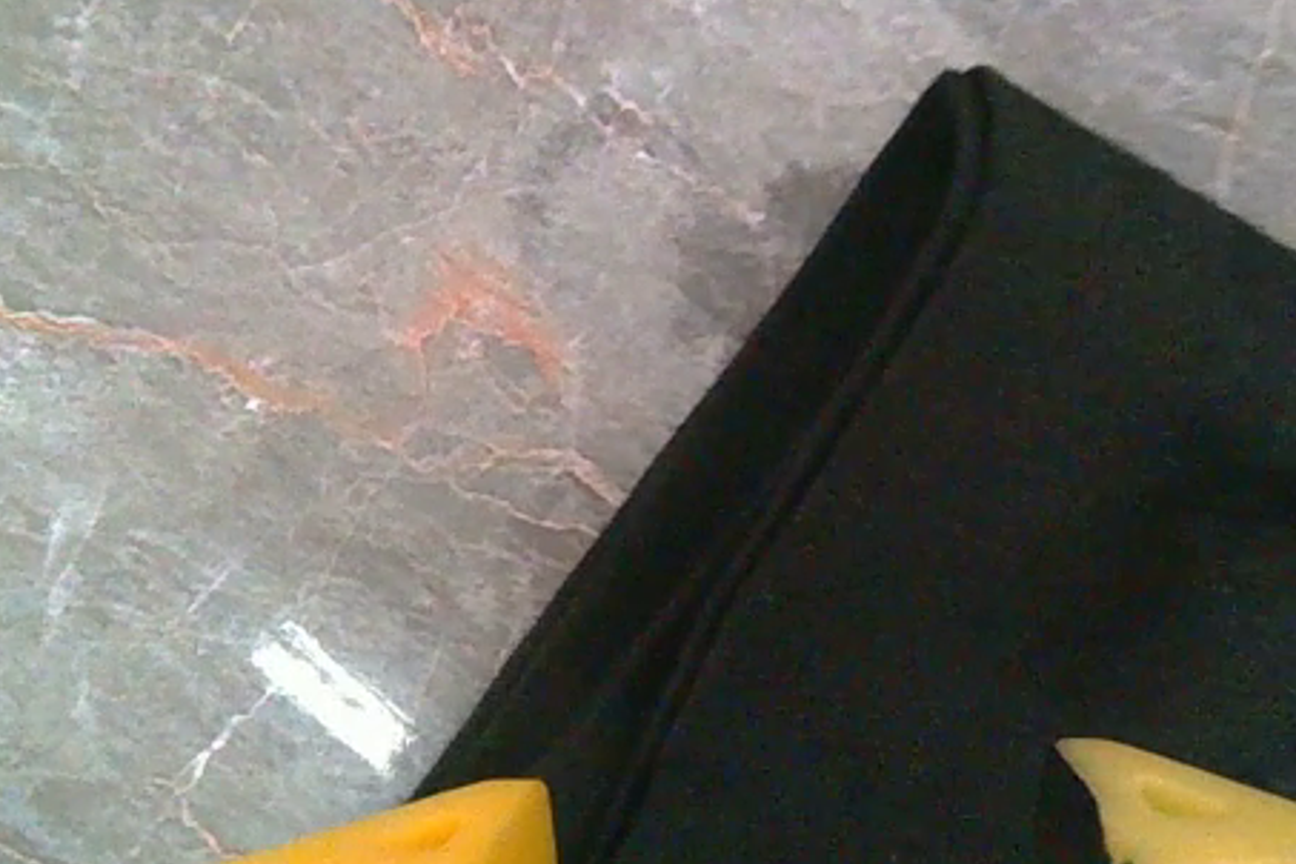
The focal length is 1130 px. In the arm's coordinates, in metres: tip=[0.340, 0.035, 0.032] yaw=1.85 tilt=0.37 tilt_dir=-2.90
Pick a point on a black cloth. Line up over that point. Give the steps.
Black cloth: at (1062, 459)
Going straight down, the gripper lands at: (792, 733)
Gap right in the picture ≈ 0.025 m
Gap up in the picture ≈ 0.027 m
Picture right, in the arm's axes = (cos(yaw), sin(yaw)) = (cos(1.85), sin(1.85)) = (-0.276, 0.961)
Picture up, in the arm's axes = (-sin(yaw), cos(yaw)) = (-0.961, -0.276)
Move = gap right * picture right + gap up * picture up = 0.025 * (-0.276, 0.961) + 0.027 * (-0.961, -0.276) = (-0.033, 0.017) m
New position = tip + move = (0.340, 0.035) + (-0.033, 0.017) = (0.307, 0.052) m
Length of the move = sqrt((-0.033)^2 + 0.017^2) = 0.037 m
Lined up before the move (within 0.02 m)? 0.037 >= 0.02, so no
